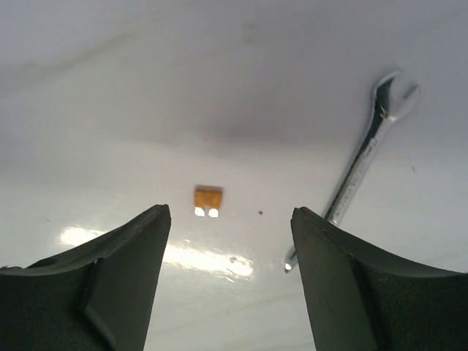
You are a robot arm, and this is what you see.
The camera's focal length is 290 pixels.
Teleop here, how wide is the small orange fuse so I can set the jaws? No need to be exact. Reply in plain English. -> My estimate is 19 millimetres.
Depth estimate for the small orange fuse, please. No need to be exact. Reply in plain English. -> Its depth is about 198 millimetres.
